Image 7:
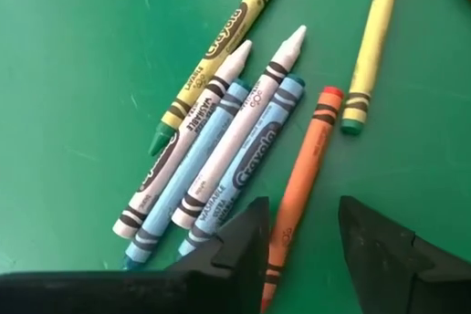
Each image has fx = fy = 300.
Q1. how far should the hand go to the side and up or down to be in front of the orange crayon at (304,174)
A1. left: 0.0in, then up: 0.5in

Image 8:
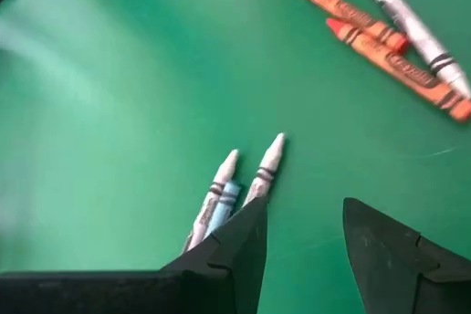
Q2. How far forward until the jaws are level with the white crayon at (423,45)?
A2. 1.9in

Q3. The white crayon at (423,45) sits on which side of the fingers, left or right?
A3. right

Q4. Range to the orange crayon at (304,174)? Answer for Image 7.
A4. 4.3in

